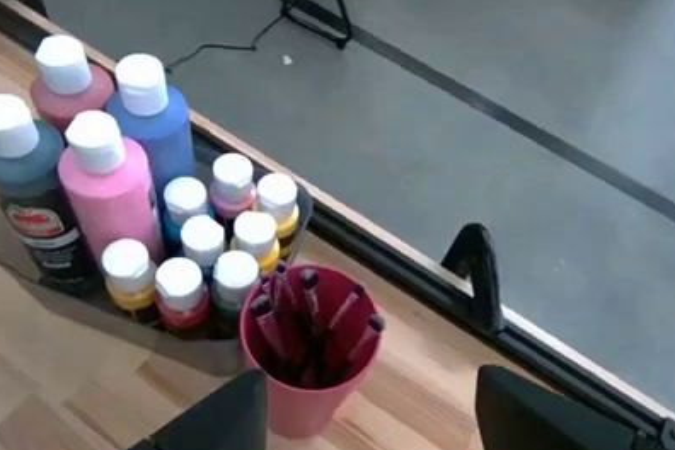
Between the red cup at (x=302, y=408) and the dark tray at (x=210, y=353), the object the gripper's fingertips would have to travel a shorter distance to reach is the red cup.
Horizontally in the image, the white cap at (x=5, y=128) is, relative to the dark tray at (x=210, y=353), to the left.
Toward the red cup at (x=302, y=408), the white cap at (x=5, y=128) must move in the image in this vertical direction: down.
